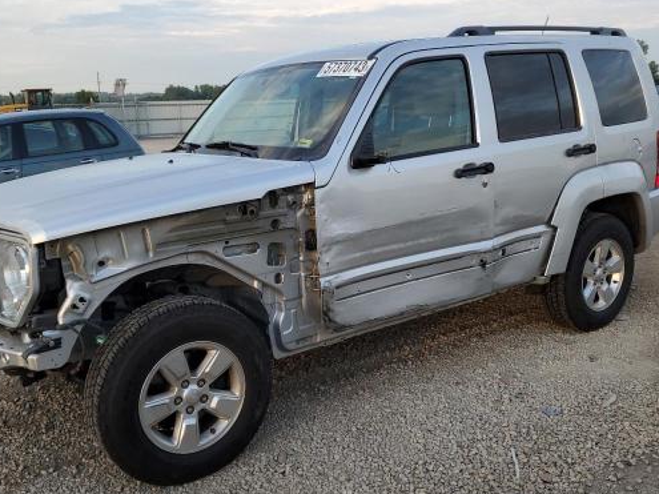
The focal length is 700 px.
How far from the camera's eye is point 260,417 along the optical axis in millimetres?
3428

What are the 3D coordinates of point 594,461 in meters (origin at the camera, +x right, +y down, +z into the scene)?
(1.28, 1.04, 3.40)

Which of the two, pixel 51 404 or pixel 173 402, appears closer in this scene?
pixel 173 402

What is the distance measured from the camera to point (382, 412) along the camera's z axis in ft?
12.9

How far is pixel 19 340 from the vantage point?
10.4 feet

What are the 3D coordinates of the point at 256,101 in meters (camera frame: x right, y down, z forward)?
(-0.46, -0.92, 4.44)

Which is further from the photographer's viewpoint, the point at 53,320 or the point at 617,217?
the point at 617,217

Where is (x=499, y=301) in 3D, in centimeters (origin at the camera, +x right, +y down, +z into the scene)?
(142, 46, 590)

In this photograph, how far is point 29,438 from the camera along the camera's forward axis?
12.0ft

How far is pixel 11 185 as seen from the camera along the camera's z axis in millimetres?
3778

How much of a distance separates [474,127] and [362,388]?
170 centimetres

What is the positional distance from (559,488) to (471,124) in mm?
2109

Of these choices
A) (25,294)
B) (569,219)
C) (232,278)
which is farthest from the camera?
(569,219)

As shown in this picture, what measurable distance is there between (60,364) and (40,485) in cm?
71

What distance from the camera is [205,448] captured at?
127 inches

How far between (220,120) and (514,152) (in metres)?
1.88

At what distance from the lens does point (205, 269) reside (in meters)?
3.53

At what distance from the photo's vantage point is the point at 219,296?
143 inches

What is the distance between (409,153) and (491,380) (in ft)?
4.96

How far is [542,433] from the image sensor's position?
3678 mm

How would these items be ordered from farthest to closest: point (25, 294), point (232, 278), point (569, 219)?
point (569, 219) → point (232, 278) → point (25, 294)

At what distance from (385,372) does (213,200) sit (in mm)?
1862
